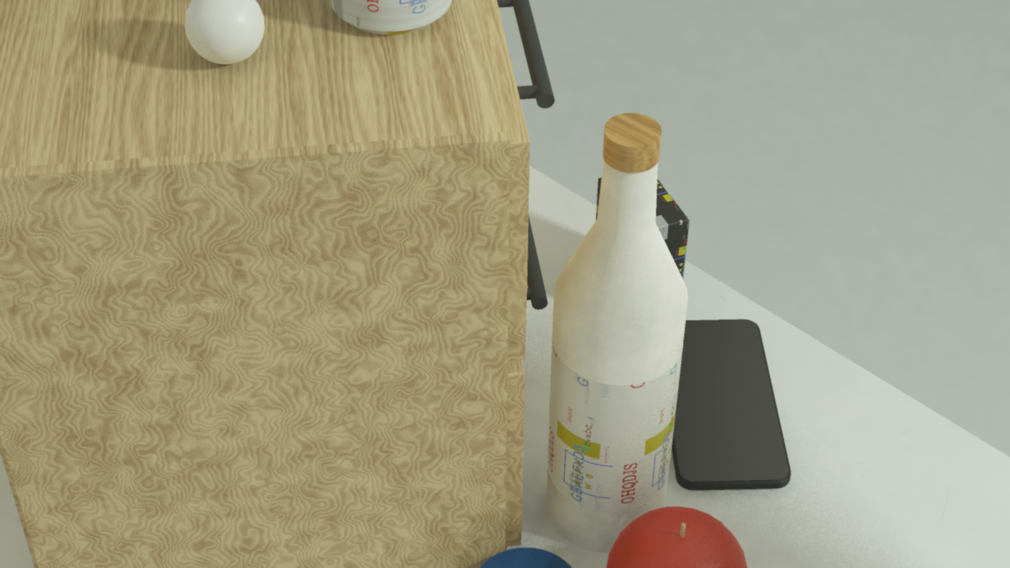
### From this vantage point, how far off is the bottle at (615, 352)?
(A) 63.1 cm (B) 130.1 cm (C) 90.6 cm
C

### From this vantage point, how far off is the ball at (224, 29)?
(A) 44.2 cm (B) 81.0 cm (C) 24.1 cm (D) 13.1 cm
B

### From this vantage point, how far off is the point at (532, 283)?
(A) 24.7 cm (B) 51.6 cm (C) 107.6 cm
C

### From this vantage point, how far off is the phone at (727, 411)?
(A) 110.3 cm (B) 55.6 cm
A

### From this vantage point, how far off is the point at (905, 278)?
(A) 561.3 cm (B) 352.0 cm (C) 894.9 cm (D) 220.8 cm
D

### From this vantage point, how far off is the point at (533, 437)?
(A) 109.5 cm (B) 197.6 cm (C) 60.7 cm
A

